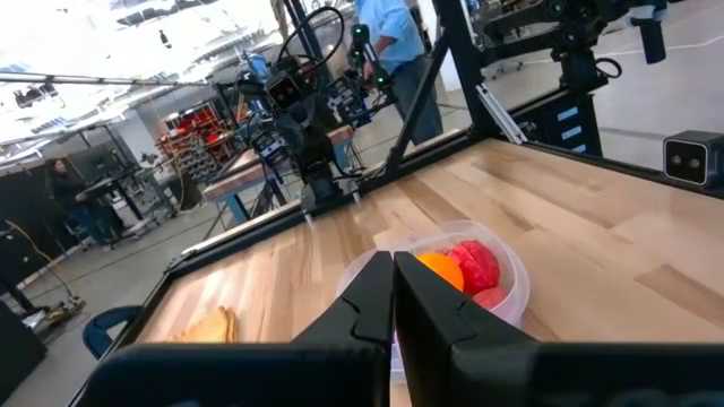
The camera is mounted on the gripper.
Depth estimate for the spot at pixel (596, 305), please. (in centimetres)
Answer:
30.2 centimetres
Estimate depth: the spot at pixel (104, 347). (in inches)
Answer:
22.7 inches
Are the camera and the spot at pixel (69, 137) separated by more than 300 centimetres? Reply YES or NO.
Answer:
YES
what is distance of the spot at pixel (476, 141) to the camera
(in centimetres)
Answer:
75.5 centimetres
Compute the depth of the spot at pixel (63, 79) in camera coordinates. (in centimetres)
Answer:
408.6 centimetres
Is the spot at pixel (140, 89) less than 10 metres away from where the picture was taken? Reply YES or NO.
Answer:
YES
